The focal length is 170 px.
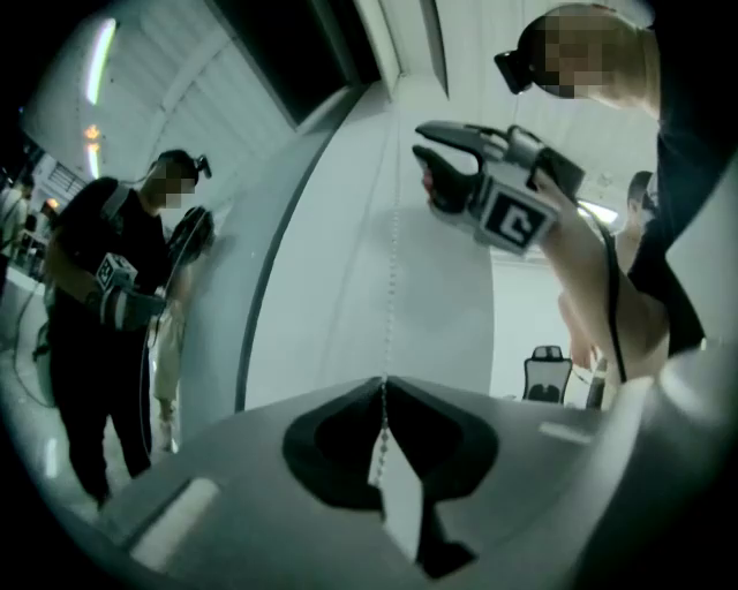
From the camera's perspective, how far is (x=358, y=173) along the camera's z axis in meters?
0.306

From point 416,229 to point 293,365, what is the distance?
25.4 centimetres

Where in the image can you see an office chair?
(548, 370)

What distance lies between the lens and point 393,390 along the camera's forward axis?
0.093m

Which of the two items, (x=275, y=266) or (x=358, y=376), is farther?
(x=275, y=266)

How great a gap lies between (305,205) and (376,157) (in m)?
0.183

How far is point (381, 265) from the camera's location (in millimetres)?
228

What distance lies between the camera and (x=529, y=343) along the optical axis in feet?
5.352

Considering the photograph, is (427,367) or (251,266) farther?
(251,266)

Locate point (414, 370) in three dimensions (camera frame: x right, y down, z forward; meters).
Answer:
(0.044, 0.083, 0.180)

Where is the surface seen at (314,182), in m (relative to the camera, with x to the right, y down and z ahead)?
(-0.132, -0.249, 0.332)

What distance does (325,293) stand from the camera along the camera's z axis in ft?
0.774

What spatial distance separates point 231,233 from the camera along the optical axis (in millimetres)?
370

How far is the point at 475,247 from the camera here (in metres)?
0.205

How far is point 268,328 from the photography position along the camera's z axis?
24.1 cm

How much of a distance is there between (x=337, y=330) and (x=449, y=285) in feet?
0.489

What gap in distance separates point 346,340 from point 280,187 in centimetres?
41.8

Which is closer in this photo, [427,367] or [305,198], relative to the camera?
[427,367]
